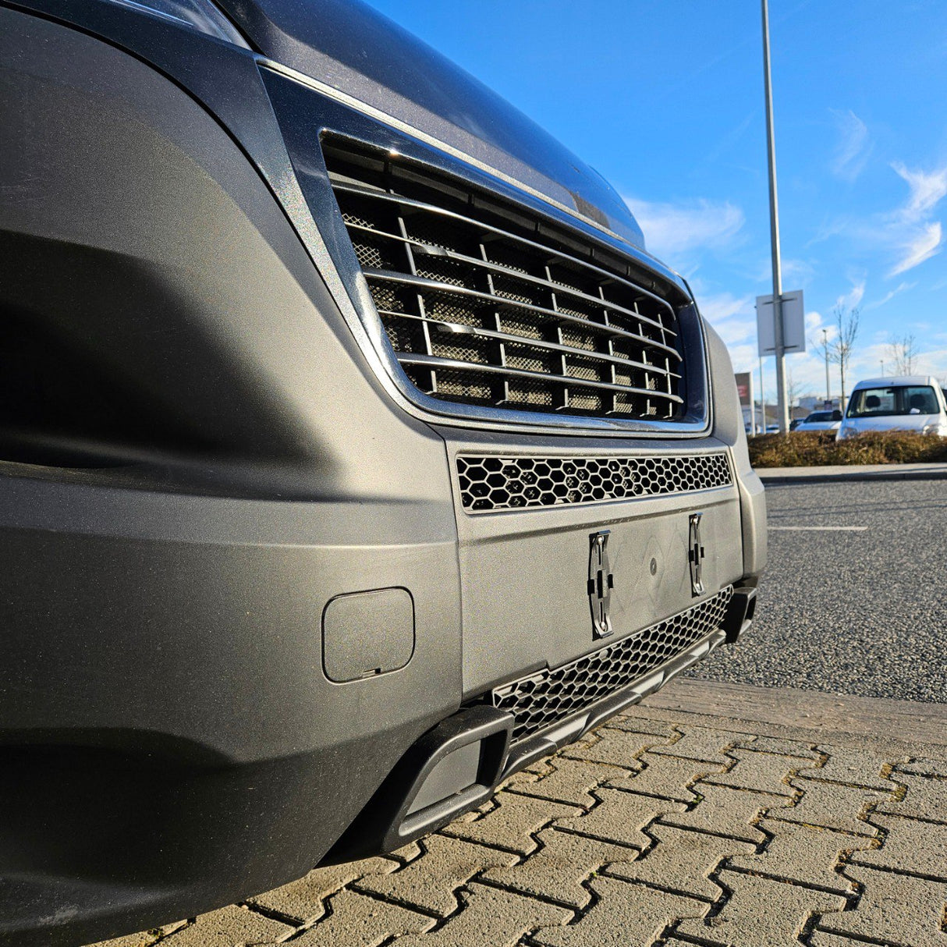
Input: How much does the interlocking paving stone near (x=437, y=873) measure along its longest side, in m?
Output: 0.24 meters
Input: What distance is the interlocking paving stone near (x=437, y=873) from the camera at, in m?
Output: 1.99 meters
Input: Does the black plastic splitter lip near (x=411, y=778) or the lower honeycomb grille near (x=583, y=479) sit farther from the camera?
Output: The lower honeycomb grille
